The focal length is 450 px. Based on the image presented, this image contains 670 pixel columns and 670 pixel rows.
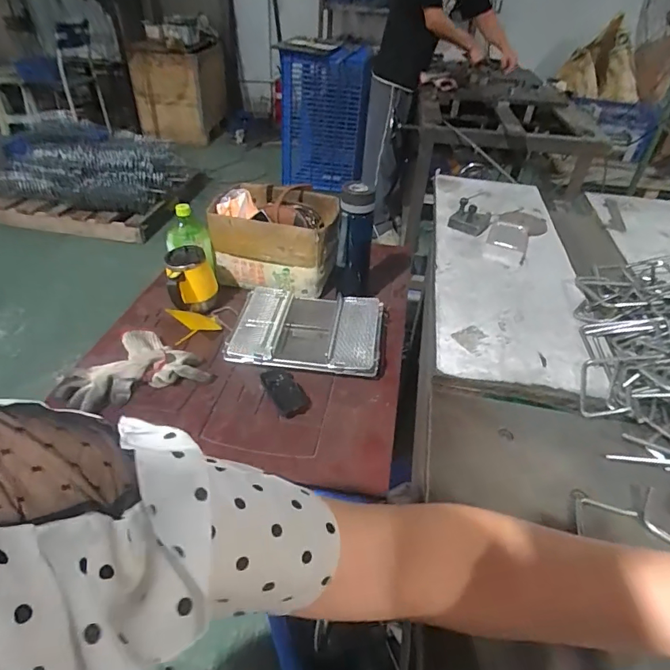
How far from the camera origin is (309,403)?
845 mm

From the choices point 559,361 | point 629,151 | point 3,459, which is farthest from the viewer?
point 629,151

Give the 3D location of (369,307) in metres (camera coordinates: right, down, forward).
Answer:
(0.079, -0.062, 1.020)

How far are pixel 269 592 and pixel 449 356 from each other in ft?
1.245

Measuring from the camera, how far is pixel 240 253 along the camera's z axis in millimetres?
1071

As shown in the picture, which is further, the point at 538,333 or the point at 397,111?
the point at 397,111

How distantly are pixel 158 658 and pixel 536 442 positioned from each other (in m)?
0.410

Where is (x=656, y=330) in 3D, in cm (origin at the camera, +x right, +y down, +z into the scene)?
(43.0, -0.6, 59.9)

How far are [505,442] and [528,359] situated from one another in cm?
14.6

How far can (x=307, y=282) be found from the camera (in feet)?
3.552

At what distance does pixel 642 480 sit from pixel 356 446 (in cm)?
44.4

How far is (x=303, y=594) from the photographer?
284 millimetres

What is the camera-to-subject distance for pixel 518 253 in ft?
2.595

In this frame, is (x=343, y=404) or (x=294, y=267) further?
(x=294, y=267)

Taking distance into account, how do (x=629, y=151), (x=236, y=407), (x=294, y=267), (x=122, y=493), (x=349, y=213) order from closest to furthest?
(x=122, y=493)
(x=236, y=407)
(x=349, y=213)
(x=294, y=267)
(x=629, y=151)

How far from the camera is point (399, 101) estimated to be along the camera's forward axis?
233.8 centimetres

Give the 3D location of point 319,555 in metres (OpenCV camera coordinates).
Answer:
(-0.010, 0.138, 0.281)

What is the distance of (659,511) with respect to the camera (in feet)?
1.404

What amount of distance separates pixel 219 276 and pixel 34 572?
982mm

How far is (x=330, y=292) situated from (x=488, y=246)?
46.8cm

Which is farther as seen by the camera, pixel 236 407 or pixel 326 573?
pixel 236 407

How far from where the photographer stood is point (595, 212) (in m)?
0.972

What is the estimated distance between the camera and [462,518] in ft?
1.053
